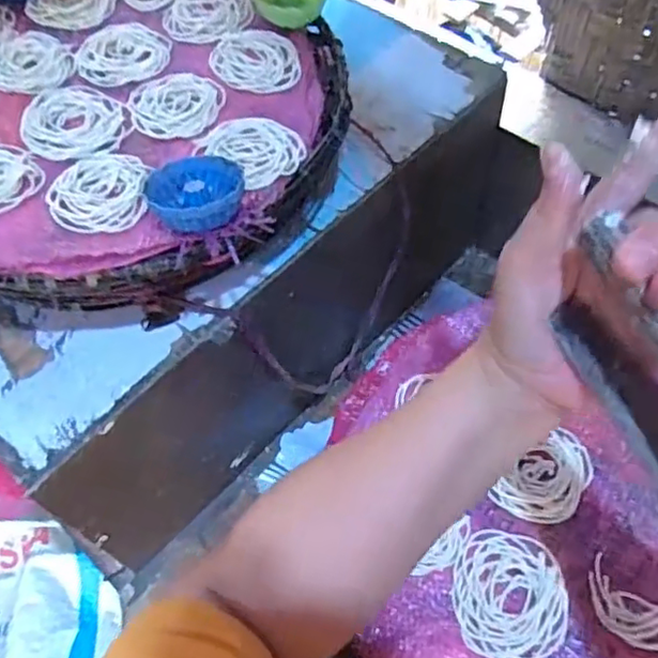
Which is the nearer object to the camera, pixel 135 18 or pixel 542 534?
pixel 542 534

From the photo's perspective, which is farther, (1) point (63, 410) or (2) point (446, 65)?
(2) point (446, 65)

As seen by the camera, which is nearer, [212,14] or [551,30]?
[212,14]

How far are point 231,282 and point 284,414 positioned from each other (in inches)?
7.65

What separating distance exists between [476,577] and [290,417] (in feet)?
0.968

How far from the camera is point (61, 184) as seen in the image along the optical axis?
42.1 cm

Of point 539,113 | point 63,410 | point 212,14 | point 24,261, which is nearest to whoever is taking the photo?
point 24,261

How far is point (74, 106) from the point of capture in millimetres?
469

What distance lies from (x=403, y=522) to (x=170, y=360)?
21.9 centimetres

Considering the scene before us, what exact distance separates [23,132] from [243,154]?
0.157m

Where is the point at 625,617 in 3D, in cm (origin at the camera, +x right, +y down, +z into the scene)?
(16.9, 16.4, 36.0)

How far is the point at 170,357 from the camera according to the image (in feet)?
1.463

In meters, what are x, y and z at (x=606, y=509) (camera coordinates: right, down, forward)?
(0.176, 0.115, 0.403)

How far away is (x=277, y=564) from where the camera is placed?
0.948 ft

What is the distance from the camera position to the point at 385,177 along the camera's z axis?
52.8cm

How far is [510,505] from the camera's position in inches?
15.72

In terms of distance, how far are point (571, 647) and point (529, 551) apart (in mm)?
55

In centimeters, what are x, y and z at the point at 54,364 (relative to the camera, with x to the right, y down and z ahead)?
(-18.9, 2.4, 44.7)

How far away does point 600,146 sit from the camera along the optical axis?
736 mm

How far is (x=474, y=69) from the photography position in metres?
0.592

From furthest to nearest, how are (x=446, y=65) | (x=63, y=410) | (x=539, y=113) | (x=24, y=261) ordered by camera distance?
(x=539, y=113) > (x=446, y=65) > (x=63, y=410) > (x=24, y=261)

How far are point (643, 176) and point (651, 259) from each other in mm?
57

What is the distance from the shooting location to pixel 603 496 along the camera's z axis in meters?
0.407
